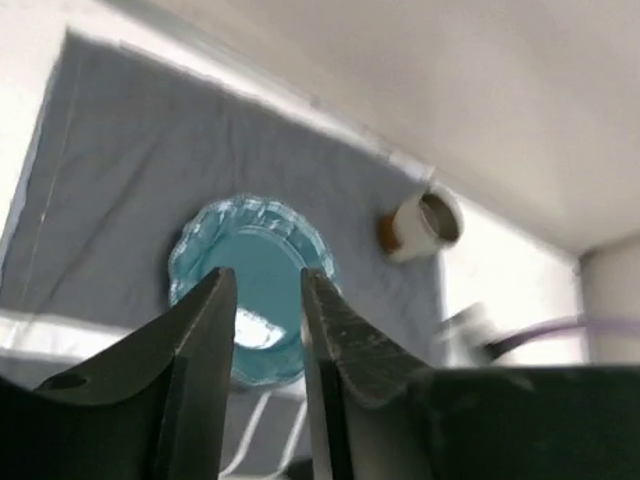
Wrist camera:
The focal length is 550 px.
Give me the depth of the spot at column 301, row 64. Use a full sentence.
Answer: From the lens, the spot at column 301, row 64 is about 700 mm away.
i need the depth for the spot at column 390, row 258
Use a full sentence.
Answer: From the viewpoint of this photo, the spot at column 390, row 258 is 716 mm away.
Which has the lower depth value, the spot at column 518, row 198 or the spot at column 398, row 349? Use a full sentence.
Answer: Depth-wise, of the spot at column 518, row 198 and the spot at column 398, row 349, the nearer is the spot at column 398, row 349.
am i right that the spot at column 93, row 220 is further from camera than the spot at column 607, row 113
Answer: no
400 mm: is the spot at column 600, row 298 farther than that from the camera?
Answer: yes
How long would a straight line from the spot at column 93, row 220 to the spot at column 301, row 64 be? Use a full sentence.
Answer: The distance from the spot at column 93, row 220 to the spot at column 301, row 64 is 344 mm.
